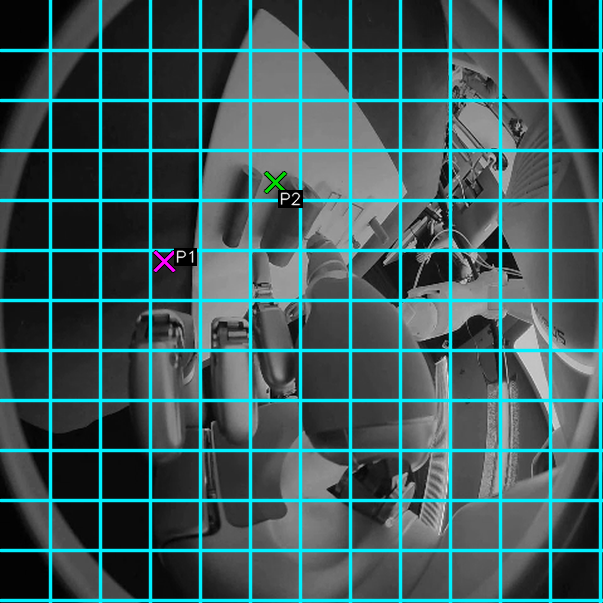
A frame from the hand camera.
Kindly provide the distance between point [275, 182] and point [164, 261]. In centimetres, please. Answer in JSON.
{"value_cm": 10.0}
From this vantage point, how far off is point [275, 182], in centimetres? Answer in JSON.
{"value_cm": 11.8}
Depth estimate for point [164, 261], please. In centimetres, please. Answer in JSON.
{"value_cm": 10.8}
